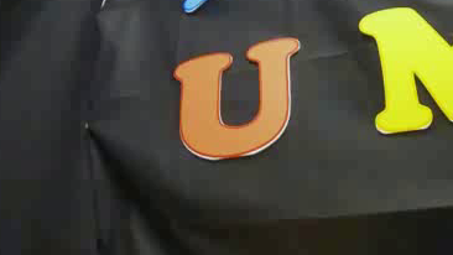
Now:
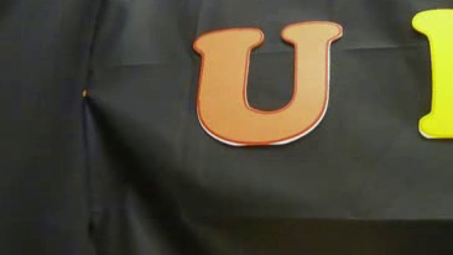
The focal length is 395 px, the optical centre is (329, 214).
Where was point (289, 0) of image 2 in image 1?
[252, 22]
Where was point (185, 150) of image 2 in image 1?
[170, 168]
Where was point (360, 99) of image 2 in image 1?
[321, 104]
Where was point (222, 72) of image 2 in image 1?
[198, 95]
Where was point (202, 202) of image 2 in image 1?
[190, 213]
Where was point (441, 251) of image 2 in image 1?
[410, 243]
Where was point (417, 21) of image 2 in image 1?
[364, 25]
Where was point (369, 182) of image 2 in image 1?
[333, 181]
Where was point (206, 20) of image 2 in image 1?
[183, 50]
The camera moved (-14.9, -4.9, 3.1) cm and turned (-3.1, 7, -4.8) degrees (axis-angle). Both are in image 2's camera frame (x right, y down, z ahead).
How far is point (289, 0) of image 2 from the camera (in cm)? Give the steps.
Same point in image 1: (252, 22)
Lens distortion: too large to triangulate
Depth by eye ~ 74.2 cm
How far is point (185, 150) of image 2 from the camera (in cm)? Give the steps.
Same point in image 1: (170, 168)
Lens distortion: too large to triangulate
Depth by eye ~ 74.8 cm
